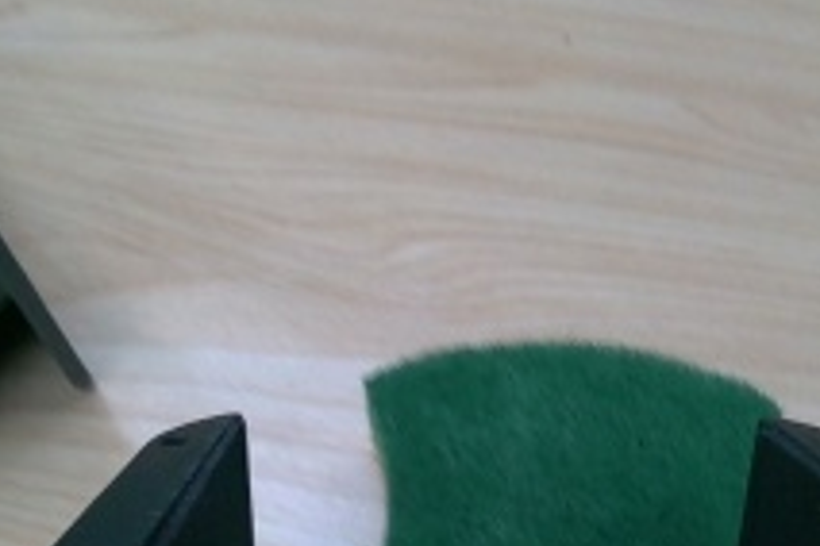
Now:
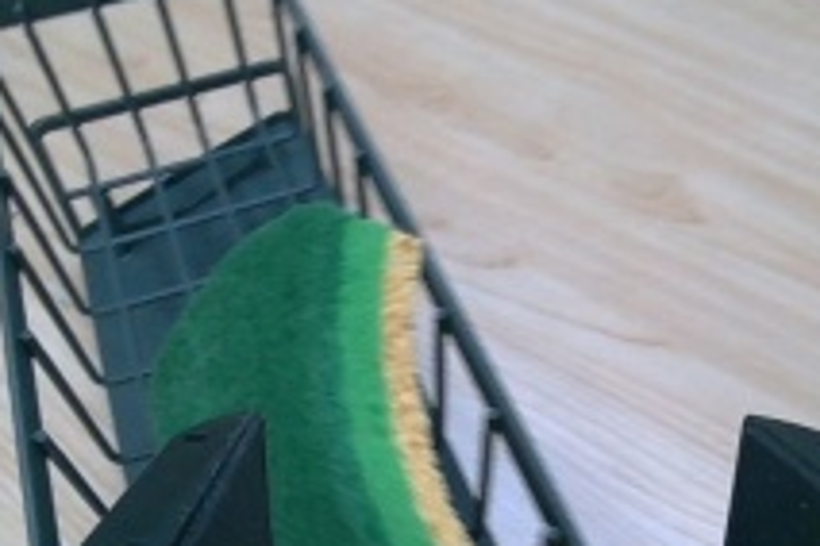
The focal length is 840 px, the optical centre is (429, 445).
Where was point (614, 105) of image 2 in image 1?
out of view
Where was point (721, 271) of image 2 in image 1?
out of view
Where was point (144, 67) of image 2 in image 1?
out of view
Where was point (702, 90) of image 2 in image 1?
out of view
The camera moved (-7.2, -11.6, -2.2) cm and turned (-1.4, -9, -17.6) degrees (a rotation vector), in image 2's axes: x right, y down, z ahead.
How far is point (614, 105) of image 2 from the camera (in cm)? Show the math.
In image 1: out of view, so can't triangulate
Depth by eye ≈ 36.3 cm
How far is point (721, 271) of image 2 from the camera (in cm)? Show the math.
In image 1: out of view, so can't triangulate
Depth by eye ≈ 31.1 cm
